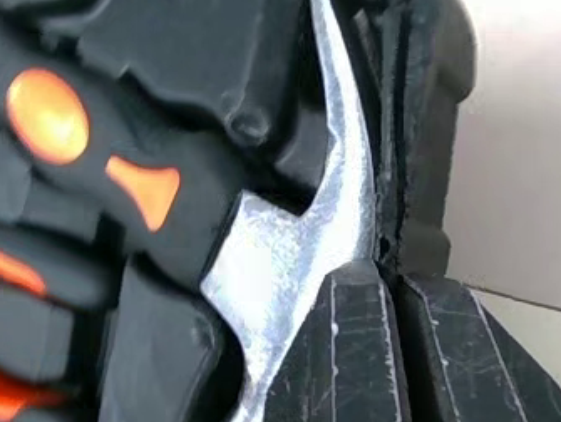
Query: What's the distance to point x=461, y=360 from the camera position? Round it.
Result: approximately 7 cm
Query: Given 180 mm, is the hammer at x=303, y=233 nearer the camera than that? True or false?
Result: true
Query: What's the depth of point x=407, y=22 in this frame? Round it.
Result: approximately 11 cm
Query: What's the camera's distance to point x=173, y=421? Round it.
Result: approximately 12 cm
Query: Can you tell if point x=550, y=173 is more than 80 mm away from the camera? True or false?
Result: true
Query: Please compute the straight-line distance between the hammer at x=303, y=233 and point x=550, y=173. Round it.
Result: approximately 11 cm
